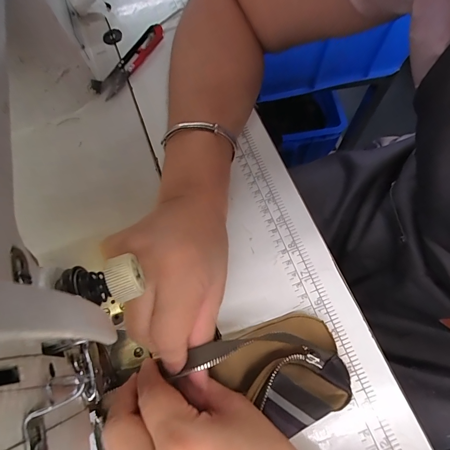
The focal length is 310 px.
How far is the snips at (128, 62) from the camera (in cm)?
33.7
